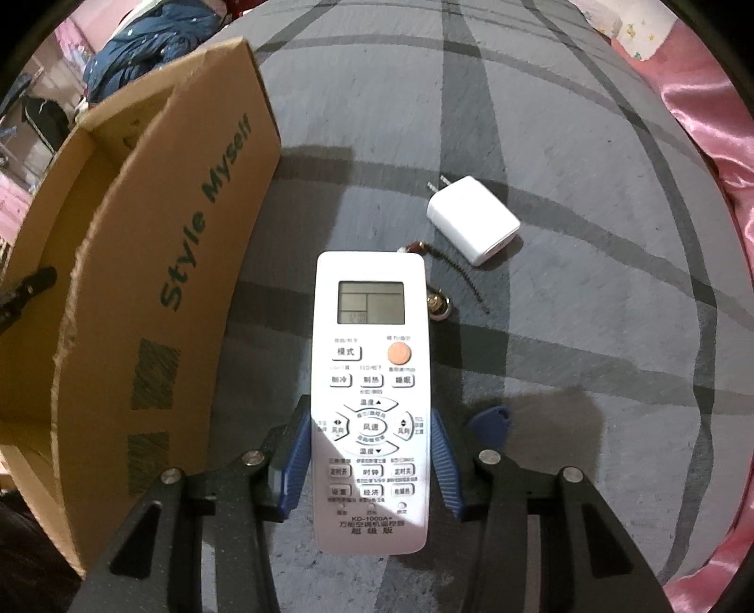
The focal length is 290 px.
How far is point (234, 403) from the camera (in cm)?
16.1
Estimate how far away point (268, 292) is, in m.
0.177
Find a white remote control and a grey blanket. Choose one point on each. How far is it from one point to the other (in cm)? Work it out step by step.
White remote control: pixel (370, 339), depth: about 11.2 cm
Grey blanket: pixel (613, 339), depth: about 15.8 cm
Offset in the image plane: about 17.8 cm
Depth offset = 15.8 - 11.2 = 4.6 cm
Distance = sqrt(offset in the image plane^2 + depth offset^2) = sqrt(17.8^2 + 4.6^2) = 18.4 cm
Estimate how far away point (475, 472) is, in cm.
7.4
